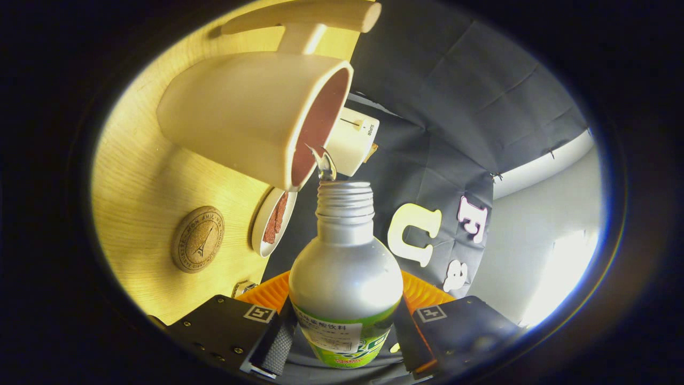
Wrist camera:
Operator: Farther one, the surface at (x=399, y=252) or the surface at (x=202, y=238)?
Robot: surface at (x=399, y=252)
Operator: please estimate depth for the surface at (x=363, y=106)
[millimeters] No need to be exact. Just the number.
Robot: 889
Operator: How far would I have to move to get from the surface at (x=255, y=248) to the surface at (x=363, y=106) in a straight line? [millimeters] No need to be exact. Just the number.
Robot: 988
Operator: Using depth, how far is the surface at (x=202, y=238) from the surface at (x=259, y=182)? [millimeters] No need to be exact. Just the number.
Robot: 158
